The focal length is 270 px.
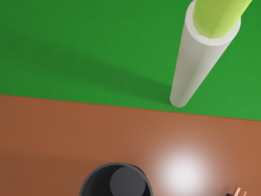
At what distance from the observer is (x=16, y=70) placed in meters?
1.435

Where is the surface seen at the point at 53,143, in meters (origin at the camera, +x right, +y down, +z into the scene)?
(-0.123, 0.073, 0.451)

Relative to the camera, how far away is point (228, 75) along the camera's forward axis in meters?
1.306

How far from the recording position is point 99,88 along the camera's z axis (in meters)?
1.372

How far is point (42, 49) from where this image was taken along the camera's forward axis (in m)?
1.435

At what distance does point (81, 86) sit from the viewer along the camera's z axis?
4.541 ft

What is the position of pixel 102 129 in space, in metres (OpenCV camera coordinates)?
(-0.045, 0.051, 0.445)

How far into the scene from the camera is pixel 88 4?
144.2cm

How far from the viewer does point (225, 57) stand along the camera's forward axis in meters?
1.321

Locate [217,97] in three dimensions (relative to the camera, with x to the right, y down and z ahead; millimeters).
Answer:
(430, -3, 1296)

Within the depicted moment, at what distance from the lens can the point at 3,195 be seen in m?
0.448

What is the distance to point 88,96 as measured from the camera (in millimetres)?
1373
